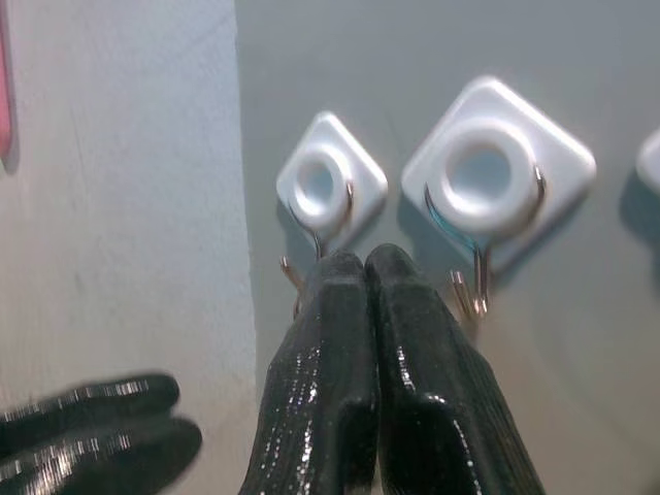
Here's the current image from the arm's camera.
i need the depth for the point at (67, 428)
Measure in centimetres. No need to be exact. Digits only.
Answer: 14
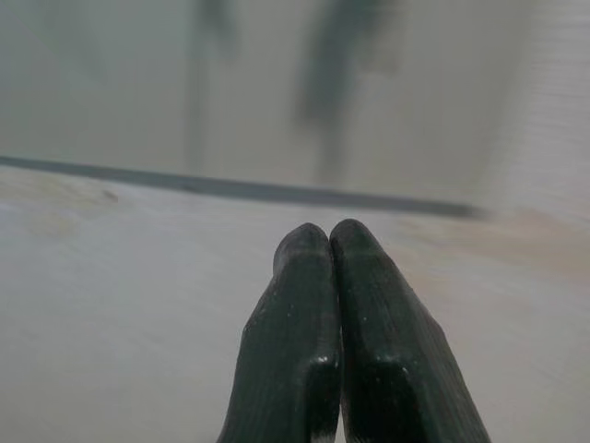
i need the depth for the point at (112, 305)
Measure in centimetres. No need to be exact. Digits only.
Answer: 26
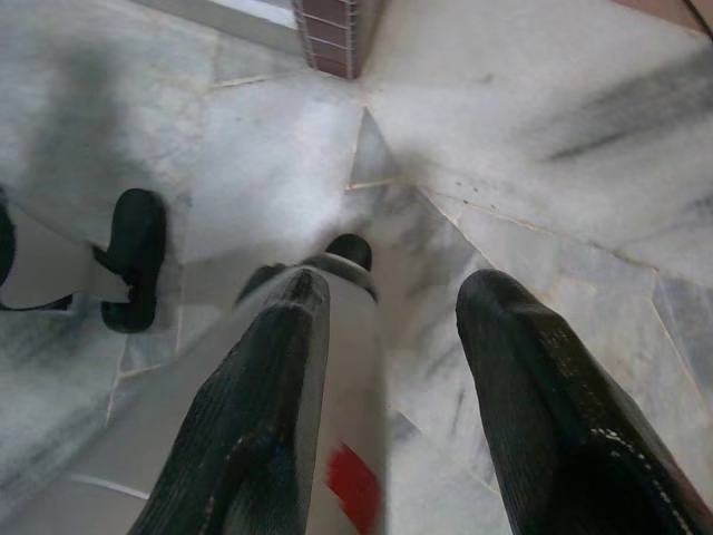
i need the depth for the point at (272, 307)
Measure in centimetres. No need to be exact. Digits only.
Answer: 8
